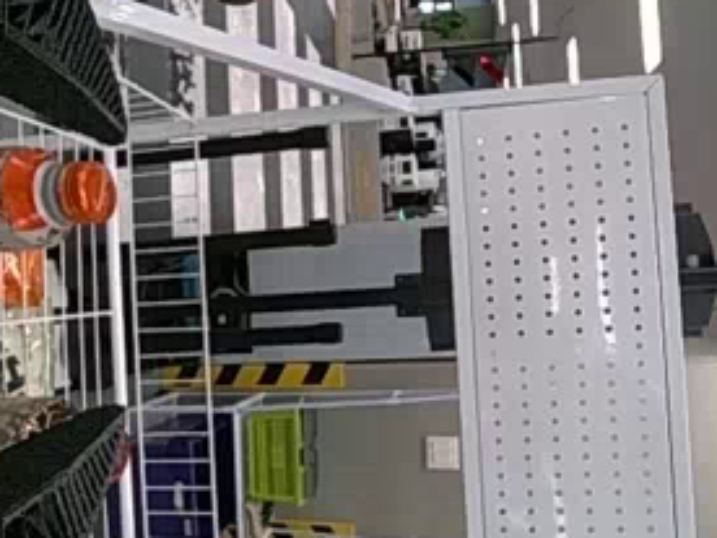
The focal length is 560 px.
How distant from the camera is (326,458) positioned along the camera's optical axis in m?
2.194

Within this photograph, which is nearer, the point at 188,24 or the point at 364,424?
the point at 188,24

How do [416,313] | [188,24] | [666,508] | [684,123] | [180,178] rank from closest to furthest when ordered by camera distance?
[188,24] < [666,508] < [416,313] < [180,178] < [684,123]

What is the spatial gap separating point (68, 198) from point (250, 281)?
2.047 metres

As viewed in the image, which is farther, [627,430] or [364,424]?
[364,424]

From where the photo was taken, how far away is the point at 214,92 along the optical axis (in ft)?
8.302

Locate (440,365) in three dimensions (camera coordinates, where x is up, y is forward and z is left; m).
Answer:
(-0.366, 2.149, -0.310)

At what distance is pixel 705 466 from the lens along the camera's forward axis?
194.8 centimetres

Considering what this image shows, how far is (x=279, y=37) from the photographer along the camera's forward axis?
4260mm

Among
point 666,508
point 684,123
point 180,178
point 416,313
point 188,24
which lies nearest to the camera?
point 188,24

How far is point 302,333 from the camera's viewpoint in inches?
68.73

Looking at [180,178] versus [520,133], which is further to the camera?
[180,178]

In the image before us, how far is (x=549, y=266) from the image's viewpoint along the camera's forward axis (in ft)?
1.663

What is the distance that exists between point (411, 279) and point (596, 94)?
94.5 centimetres

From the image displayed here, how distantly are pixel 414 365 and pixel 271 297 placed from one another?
866 millimetres

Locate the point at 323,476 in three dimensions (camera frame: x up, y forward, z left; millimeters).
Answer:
(-816, 2196, 138)

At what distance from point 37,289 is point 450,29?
867.9 centimetres

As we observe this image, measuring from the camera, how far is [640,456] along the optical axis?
19.38 inches

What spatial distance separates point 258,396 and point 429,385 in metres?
0.649

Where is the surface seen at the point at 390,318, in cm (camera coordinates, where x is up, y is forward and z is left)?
(-19.4, 221.3, -12.6)

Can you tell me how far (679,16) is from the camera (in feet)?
11.148

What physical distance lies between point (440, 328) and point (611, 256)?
1006mm

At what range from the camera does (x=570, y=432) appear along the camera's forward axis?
0.500 metres
